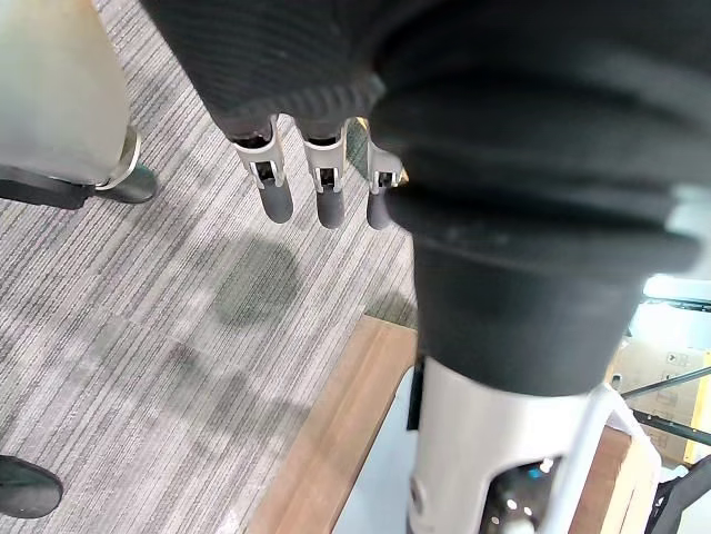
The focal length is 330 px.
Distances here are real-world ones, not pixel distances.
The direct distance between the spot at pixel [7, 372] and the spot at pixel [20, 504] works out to 176 millimetres.
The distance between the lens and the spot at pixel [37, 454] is 466 millimetres.
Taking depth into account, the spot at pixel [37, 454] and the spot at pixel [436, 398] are 658 millimetres apart.
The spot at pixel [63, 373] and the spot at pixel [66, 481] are 161 millimetres apart.
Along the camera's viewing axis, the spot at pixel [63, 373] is 478 millimetres out.
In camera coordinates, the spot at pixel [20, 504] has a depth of 433 millimetres.
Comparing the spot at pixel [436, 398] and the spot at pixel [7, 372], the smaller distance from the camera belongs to the spot at pixel [436, 398].
